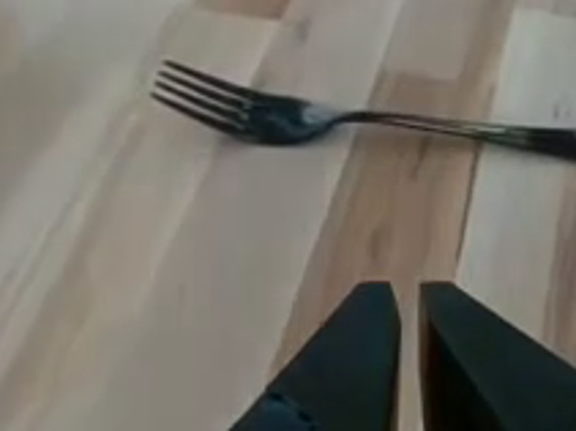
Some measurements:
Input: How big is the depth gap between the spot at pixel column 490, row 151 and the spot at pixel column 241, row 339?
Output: Approximately 4.3 centimetres.
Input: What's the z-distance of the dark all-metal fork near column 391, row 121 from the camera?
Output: Roughly 30.4 centimetres.
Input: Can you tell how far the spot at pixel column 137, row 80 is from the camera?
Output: It's about 32.8 centimetres away.
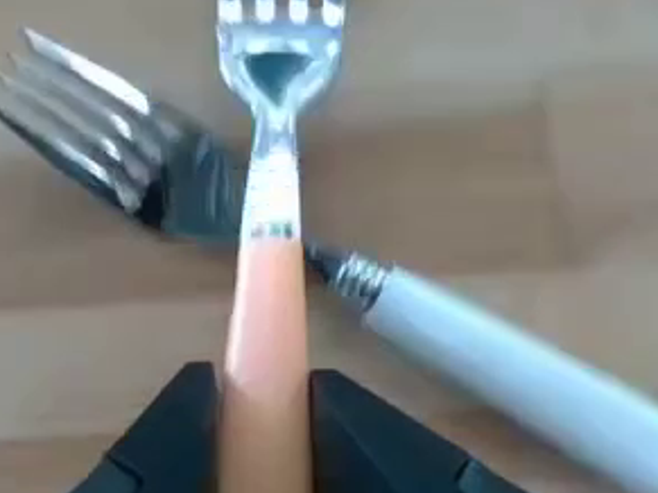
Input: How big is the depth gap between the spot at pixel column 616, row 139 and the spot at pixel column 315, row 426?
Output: Approximately 7.9 centimetres.
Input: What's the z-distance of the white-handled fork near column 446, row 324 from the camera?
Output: Roughly 16.0 centimetres.
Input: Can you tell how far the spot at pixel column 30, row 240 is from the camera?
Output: It's about 15.6 centimetres away.
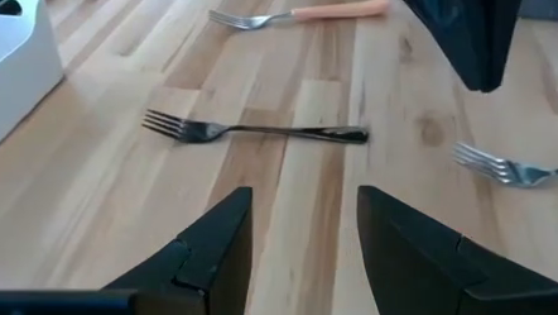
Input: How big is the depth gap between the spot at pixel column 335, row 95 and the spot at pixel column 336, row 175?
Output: Approximately 6.4 centimetres.
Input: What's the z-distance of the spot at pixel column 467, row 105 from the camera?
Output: Roughly 34.1 centimetres.
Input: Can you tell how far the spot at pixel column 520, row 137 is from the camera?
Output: It's about 31.2 centimetres away.
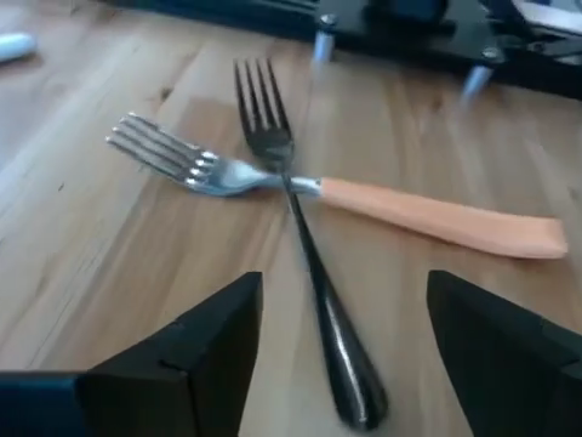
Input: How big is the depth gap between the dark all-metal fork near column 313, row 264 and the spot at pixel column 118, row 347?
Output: Approximately 2.3 centimetres.
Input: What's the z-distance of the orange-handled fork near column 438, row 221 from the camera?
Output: Roughly 16.4 centimetres.
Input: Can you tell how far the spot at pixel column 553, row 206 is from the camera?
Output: It's about 19.0 centimetres away.
